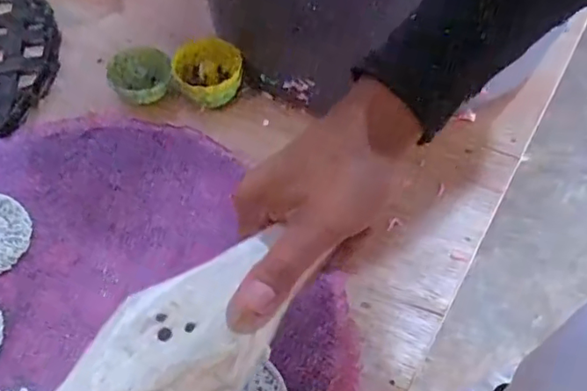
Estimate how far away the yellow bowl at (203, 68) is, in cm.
50.1
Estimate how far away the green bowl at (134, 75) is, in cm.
51.0
